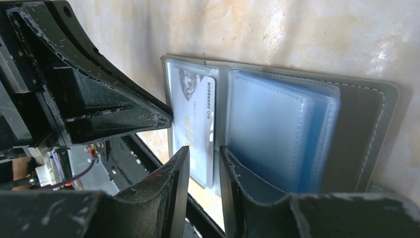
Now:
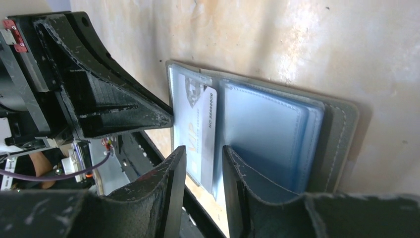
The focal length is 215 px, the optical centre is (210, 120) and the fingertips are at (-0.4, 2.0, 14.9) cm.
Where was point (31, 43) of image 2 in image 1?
[5, 36]
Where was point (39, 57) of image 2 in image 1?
[16, 52]
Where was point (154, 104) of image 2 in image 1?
[150, 104]
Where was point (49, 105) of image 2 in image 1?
[28, 109]
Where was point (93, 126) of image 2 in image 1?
[82, 131]
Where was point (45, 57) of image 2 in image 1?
[22, 52]
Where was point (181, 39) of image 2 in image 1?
[189, 34]
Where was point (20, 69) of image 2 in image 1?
out of view
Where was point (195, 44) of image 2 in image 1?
[208, 38]
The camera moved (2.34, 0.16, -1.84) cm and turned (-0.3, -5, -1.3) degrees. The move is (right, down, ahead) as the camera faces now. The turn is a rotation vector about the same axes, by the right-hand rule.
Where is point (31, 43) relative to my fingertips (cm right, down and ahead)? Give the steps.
Match in image 1: (5, 36)
Lens distortion: small
Without the rotation = (5, 36) rotated by (0.3, 5, 1.3) degrees = (40, 37)
Disparity in x = 40 - 31 = 9 px, too small to triangulate
Estimated depth ≈ 14.3 cm
Right of the camera ≈ -12.1 cm
Down from the camera ≈ -5.2 cm
From the fingertips = (right, down, depth) - fingertips = (-12.1, -5.2, 14.3) - (-0.4, 2.0, 14.9) = (-11.7, -7.2, -0.6) cm
If I closed now, would that point be between the fingertips? no
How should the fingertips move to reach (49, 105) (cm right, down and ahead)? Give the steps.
Match in image 1: (28, 109)
Lens distortion: small
Without the rotation = (28, 109) rotated by (0.3, 5, 1.3) degrees = (58, 105)
Disparity in x = 58 - 49 = 9 px, too small to triangulate
Estimated depth ≈ 16.9 cm
Right of the camera = (x - centre x) * depth / focal length = (49 - 210) * 16.9 / 215 = -12.7 cm
Down from the camera = (y - centre y) * depth / focal length = (105 - 120) * 16.9 / 215 = -1.2 cm
From the fingertips = (right, down, depth) - fingertips = (-12.7, -1.2, 16.9) - (-0.4, 2.0, 14.9) = (-12.3, -3.2, 2.0) cm
If I closed now, would that point be between the fingertips? no
